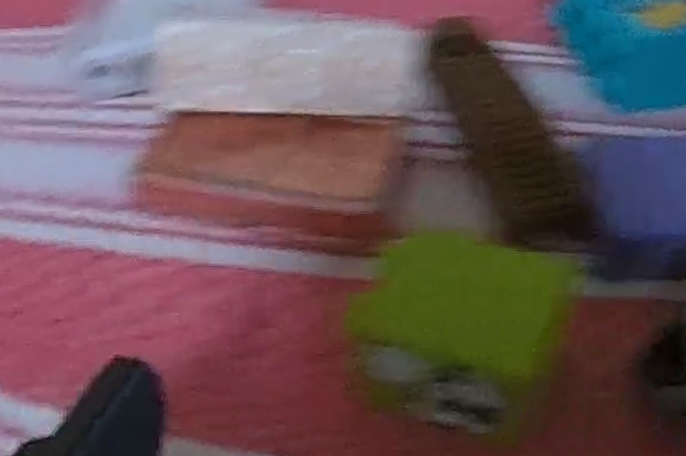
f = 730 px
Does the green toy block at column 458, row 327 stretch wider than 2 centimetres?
Yes
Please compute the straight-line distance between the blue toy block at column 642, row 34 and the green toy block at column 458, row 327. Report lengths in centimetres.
Close to 12.5 centimetres.
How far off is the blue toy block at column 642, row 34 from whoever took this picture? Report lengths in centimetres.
About 21.7 centimetres.
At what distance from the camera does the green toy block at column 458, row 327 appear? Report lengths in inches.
Looks like 5.3 inches.
